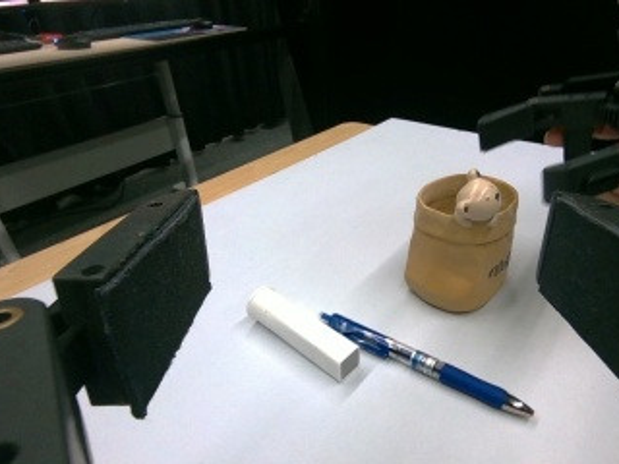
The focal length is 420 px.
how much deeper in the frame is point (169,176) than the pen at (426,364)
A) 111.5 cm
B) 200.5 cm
B)
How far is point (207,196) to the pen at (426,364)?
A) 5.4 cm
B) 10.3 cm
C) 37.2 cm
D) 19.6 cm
C)
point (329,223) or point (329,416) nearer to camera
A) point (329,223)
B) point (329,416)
B)
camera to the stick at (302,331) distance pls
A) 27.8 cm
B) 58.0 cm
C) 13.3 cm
A)
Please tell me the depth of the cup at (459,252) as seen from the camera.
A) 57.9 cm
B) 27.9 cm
B)
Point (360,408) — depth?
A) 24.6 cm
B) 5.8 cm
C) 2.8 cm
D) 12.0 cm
A)
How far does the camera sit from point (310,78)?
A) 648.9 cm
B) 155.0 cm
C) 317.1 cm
B)
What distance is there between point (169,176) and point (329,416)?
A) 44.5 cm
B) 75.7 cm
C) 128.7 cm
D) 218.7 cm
D)
